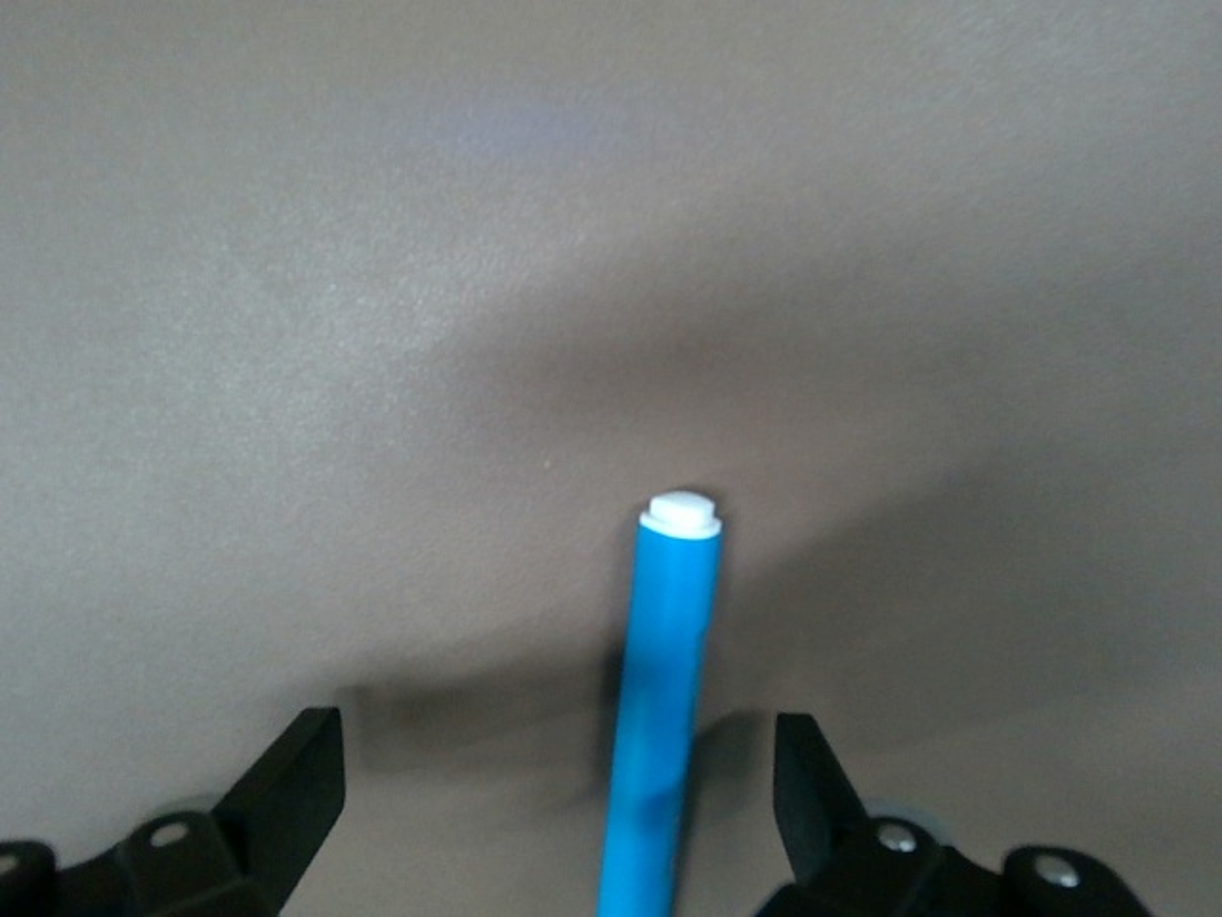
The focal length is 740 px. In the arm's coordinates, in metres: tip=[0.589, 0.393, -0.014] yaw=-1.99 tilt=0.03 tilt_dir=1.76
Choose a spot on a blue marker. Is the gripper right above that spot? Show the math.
Blue marker: at (667, 709)
Spot straight below the gripper: (567, 730)
Offset right in the image ≈ 0.022 m
Offset up in the image ≈ 0.013 m
Image right, in the arm's axes = (cos(yaw), sin(yaw)) = (cos(-1.99), sin(-1.99)) = (-0.407, -0.913)
Image up, in the arm's axes = (-sin(yaw), cos(yaw)) = (0.913, -0.407)
Move = offset right × image right + offset up × image up = 0.022 × (-0.407, -0.913) + 0.013 × (0.913, -0.407) = (0.003, -0.025) m
Goal = tip + move = (0.589, 0.393) + (0.003, -0.025) = (0.592, 0.368) m
Length of the move = √(0.003² + (-0.025)²) = 0.025 m
Lined up (within 0.02 m)? 0.025 ≥ 0.02, so no
